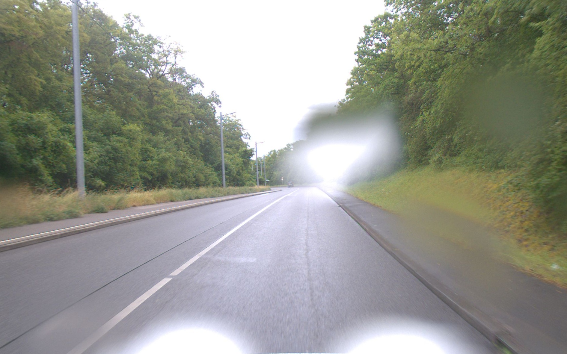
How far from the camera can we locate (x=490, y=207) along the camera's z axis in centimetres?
1496

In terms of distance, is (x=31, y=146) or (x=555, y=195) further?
(x=31, y=146)

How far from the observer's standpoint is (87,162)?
81.9 ft

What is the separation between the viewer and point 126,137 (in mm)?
31412

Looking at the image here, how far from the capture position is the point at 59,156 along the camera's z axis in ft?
75.3

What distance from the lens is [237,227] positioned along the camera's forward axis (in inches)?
567

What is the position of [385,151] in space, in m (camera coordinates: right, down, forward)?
(10.11, -2.39, 47.63)

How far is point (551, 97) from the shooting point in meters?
11.6

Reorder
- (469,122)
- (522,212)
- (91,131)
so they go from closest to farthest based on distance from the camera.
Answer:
(522,212)
(469,122)
(91,131)

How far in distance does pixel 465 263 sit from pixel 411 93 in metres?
28.5

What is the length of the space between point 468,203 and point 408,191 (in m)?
10.1

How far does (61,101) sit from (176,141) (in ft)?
77.2

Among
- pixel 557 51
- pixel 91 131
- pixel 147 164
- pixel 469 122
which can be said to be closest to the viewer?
pixel 557 51

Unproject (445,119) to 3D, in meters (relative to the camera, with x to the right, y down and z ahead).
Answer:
(10.55, -3.60, 31.43)

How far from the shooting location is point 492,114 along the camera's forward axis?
1945cm

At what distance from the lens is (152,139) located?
1665 inches

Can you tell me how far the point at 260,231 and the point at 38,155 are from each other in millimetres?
13196

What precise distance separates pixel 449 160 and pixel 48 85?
76.1 feet

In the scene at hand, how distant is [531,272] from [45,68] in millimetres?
26921

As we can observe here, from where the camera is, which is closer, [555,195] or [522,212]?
[555,195]

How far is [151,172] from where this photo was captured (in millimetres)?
38616

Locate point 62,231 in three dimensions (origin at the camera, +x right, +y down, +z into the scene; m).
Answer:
(-5.67, 1.33, 12.50)

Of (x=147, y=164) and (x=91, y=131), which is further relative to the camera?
(x=147, y=164)
